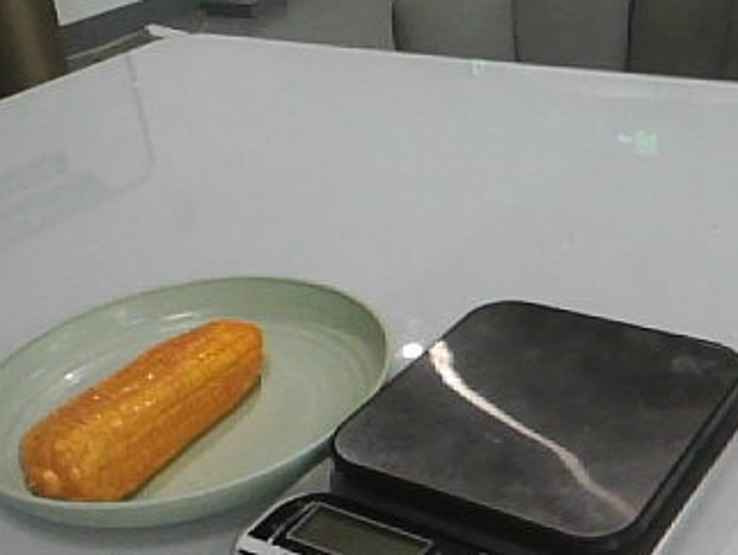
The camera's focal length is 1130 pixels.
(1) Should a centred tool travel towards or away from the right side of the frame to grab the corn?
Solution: away from
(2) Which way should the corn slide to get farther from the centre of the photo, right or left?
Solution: left
